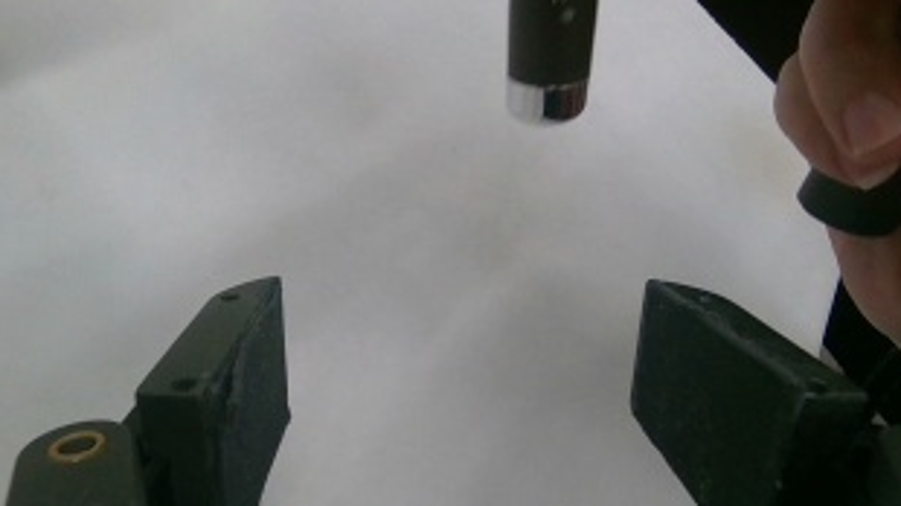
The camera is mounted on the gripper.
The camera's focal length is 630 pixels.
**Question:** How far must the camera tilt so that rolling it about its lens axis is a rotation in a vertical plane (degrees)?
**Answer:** 46

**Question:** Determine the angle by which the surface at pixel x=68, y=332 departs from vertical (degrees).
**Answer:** 90

